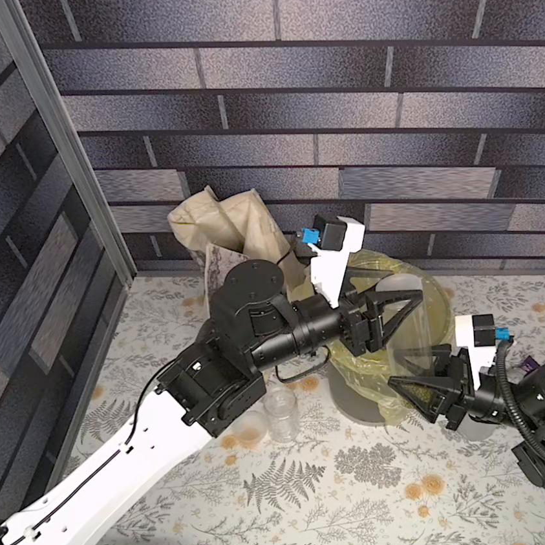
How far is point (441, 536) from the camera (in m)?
0.826
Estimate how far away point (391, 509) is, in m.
0.855
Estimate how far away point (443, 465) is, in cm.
91.1
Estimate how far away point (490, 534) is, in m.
0.828
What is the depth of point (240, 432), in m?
0.952
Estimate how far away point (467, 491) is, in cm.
87.5
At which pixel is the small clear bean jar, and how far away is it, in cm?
(284, 423), 93.9 cm
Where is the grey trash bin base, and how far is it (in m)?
(368, 407), 0.725 m
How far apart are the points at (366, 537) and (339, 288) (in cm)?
53.7
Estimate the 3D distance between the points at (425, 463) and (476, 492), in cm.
10.5
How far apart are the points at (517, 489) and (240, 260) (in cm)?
67.7
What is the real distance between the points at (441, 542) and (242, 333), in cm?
60.7
